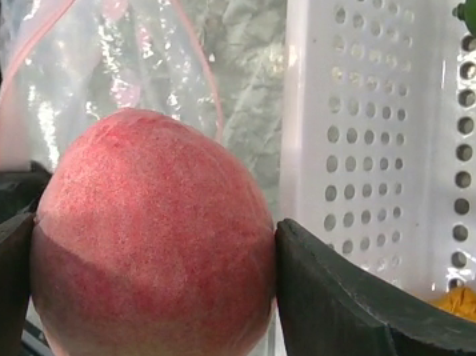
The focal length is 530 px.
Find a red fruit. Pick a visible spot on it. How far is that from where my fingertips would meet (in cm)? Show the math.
Where the fingertips would meet: pixel (153, 230), depth ~ 14.9 cm
Red fruit: pixel (154, 278), depth ~ 11.8 cm
Forward = object depth - fingertip depth = 11.8 - 14.9 = -3.1 cm
Right of the fingertips ~ 0.1 cm
Down from the fingertips ~ 0.7 cm
Straight-line distance = sqrt(forward**2 + right**2 + down**2) = sqrt((-3.1)**2 + 0.1**2 + 0.7**2) = 3.2 cm
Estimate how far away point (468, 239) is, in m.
0.23
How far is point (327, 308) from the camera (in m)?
0.09
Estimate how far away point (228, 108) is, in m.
0.33
